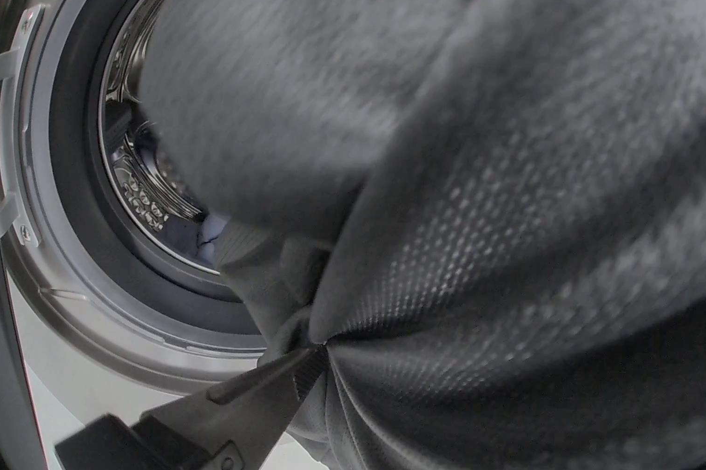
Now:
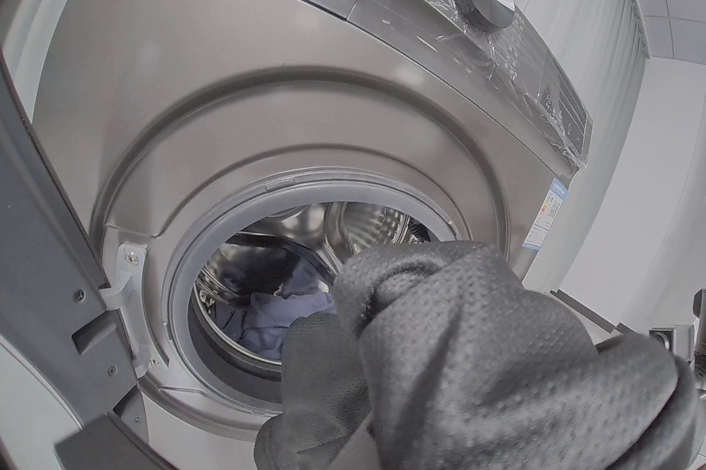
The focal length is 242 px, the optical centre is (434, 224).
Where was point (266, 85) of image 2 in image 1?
out of view
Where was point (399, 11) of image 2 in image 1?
out of view
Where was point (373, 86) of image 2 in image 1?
out of view
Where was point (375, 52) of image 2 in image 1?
out of view
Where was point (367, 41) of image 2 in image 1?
out of view
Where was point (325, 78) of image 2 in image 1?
out of view
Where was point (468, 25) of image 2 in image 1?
out of view
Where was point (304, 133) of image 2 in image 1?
out of view
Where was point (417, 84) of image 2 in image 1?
out of view
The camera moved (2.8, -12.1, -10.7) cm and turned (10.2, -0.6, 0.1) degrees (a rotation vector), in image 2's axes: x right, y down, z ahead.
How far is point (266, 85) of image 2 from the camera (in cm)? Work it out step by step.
Match in image 1: out of view, so can't triangulate
Estimated depth ≈ 11.8 cm
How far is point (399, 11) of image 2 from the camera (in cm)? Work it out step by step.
Match in image 1: out of view, so can't triangulate
Estimated depth ≈ 12.8 cm
